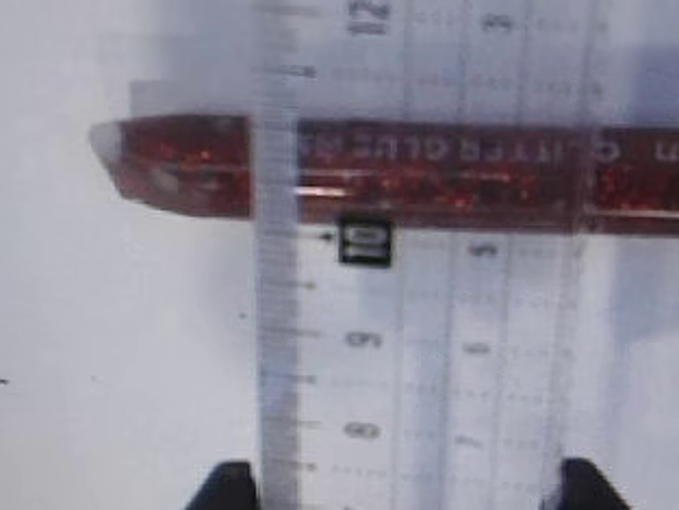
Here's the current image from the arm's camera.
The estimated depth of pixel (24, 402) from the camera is 18 cm.
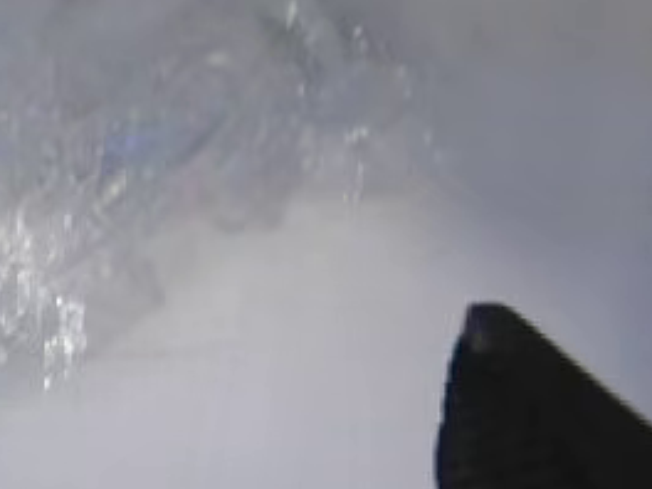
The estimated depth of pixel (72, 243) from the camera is 19 cm.
